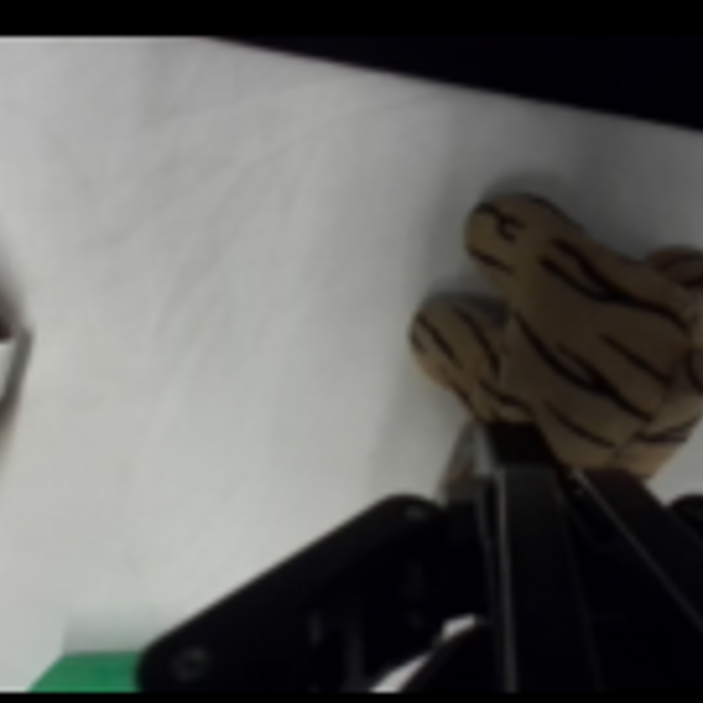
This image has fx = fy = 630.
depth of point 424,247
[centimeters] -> 23.2
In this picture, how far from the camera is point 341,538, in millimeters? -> 105
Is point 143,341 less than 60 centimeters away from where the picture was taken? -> Yes
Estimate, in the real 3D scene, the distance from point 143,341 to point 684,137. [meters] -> 0.212
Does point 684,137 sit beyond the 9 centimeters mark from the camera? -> Yes
